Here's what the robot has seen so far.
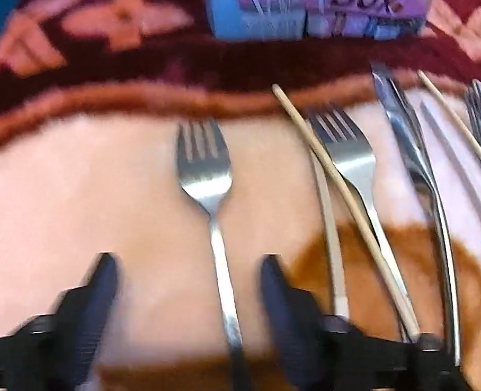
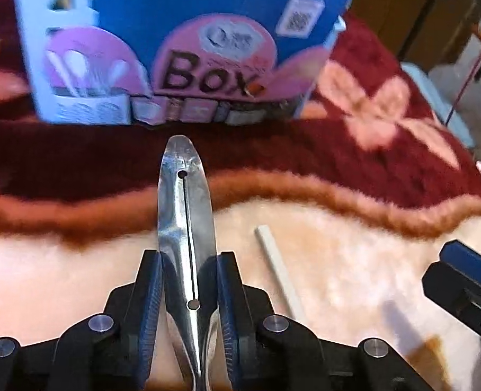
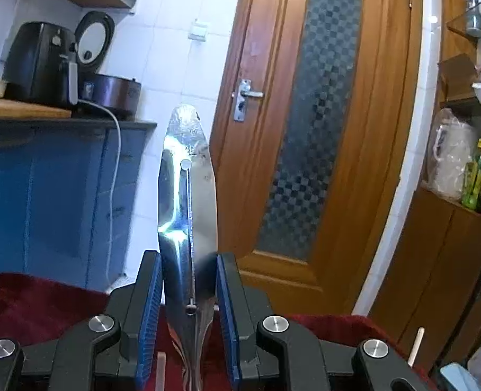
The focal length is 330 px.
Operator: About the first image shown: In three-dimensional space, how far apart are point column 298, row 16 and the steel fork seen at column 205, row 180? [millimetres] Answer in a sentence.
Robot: distance from point column 298, row 16 to the steel fork seen at column 205, row 180 is roughly 131 mm
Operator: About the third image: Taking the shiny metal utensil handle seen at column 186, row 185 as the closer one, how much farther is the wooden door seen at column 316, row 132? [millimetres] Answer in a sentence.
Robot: The wooden door seen at column 316, row 132 sits deeper in the scene than the shiny metal utensil handle seen at column 186, row 185, by 1235 mm.
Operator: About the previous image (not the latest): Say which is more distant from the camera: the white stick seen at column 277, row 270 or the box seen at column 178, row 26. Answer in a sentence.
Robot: Depth comparison of the white stick seen at column 277, row 270 and the box seen at column 178, row 26: the farther is the white stick.
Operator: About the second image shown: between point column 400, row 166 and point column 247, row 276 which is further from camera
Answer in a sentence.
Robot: Out of point column 400, row 166 and point column 247, row 276, the one further from the camera is point column 400, row 166.
